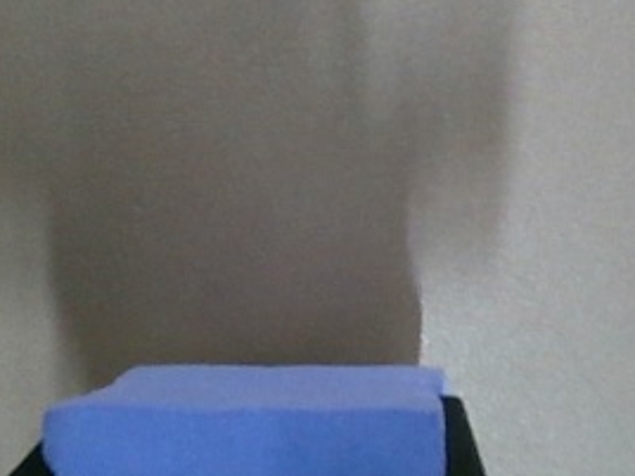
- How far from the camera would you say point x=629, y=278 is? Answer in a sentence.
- The picture puts point x=629, y=278 at a depth of 0.191 m.
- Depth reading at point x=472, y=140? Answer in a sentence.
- Point x=472, y=140 appears at a camera distance of 0.182 m.
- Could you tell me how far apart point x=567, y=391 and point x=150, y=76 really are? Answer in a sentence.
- As the crow flies, point x=567, y=391 to point x=150, y=76 is 0.108 m.
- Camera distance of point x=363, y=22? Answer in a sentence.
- In this image, the depth of point x=363, y=22 is roughly 0.174 m.
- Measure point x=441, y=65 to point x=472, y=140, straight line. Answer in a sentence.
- distance from point x=441, y=65 to point x=472, y=140 is roughly 0.016 m
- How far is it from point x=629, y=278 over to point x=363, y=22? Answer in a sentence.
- The distance separating point x=629, y=278 and point x=363, y=22 is roughly 0.076 m.
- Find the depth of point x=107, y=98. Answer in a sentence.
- In camera coordinates, point x=107, y=98 has a depth of 0.176 m.
